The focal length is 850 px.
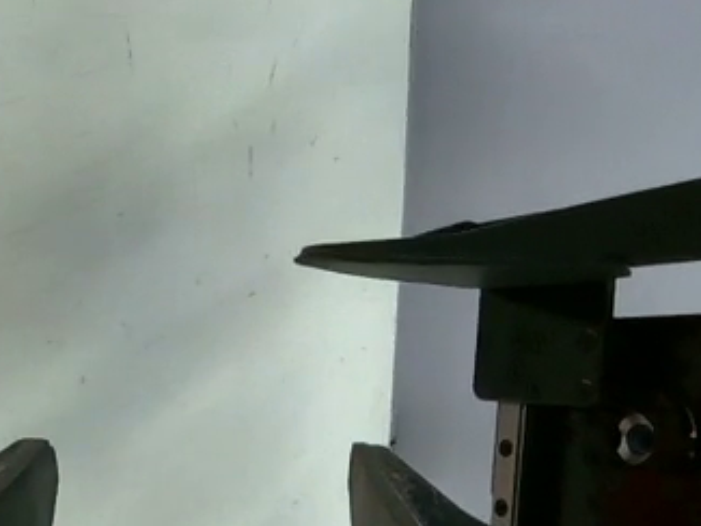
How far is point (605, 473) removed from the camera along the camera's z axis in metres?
0.260

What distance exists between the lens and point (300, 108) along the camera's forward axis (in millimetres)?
453

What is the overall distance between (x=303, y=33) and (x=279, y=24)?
2.4 cm

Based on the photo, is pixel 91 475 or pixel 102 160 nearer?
pixel 102 160

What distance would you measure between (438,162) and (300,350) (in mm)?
215

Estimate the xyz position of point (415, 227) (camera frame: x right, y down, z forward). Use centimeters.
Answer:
(4.9, -2.6, 68.6)

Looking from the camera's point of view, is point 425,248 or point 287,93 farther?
point 287,93

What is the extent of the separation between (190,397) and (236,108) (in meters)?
0.139

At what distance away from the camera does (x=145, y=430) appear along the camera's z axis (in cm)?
37.9

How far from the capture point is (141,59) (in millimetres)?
332

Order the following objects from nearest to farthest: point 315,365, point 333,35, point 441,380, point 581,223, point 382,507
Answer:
point 382,507, point 581,223, point 333,35, point 315,365, point 441,380

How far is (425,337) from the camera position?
71.7cm

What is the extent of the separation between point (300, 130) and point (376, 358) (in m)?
0.225

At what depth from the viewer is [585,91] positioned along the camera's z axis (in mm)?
596

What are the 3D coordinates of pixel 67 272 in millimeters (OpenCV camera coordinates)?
(-107, 3, 313)

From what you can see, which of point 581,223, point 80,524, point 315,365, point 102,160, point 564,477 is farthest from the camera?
point 315,365

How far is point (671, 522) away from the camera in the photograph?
0.239m

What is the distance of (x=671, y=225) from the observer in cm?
23.6

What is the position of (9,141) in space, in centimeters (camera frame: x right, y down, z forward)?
(-11.4, -4.1, 27.7)

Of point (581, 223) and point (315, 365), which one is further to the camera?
point (315, 365)

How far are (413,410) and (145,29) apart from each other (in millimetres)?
493

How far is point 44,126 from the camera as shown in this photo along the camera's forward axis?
0.291 metres

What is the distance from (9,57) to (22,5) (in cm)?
1.7
